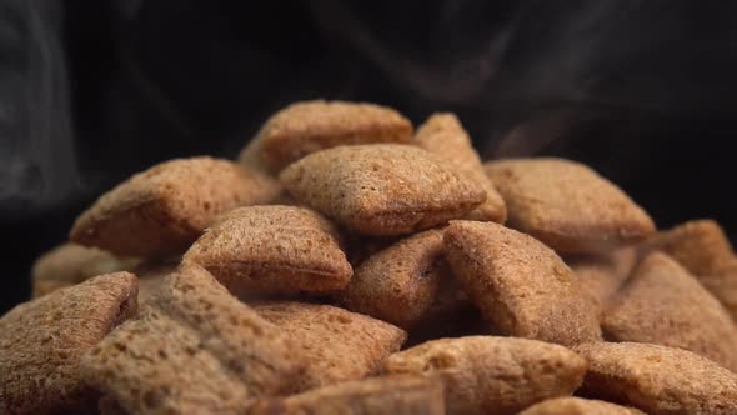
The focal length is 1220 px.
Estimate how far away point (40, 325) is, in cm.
11.8
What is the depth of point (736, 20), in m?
0.178
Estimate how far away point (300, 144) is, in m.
0.143
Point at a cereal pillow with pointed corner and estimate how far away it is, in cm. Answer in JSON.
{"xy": [168, 205], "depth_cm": 13.1}
